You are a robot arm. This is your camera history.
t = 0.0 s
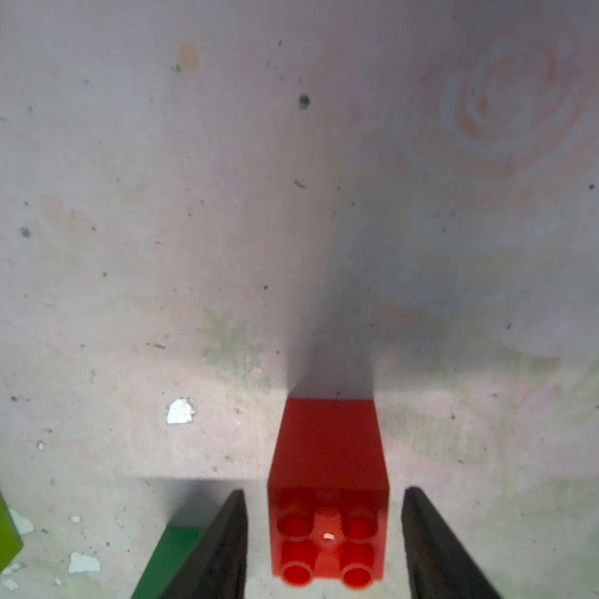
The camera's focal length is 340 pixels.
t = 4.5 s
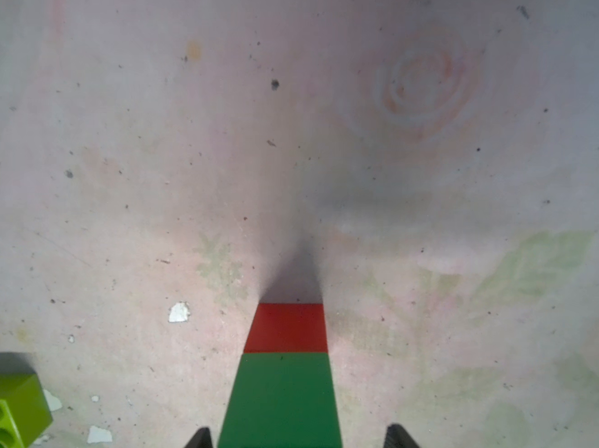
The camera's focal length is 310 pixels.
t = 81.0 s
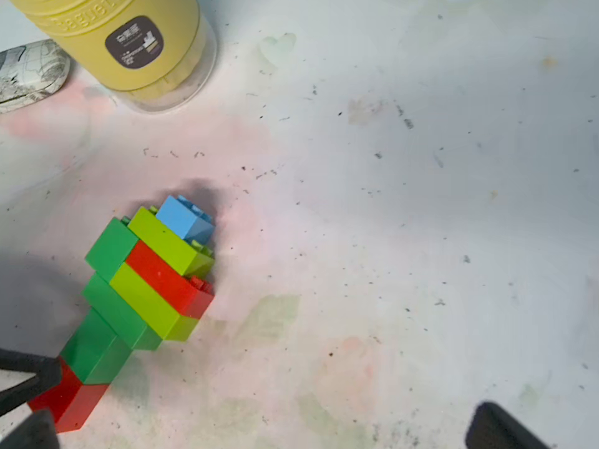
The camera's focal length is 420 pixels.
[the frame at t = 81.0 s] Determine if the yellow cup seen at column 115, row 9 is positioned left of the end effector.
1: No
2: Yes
2
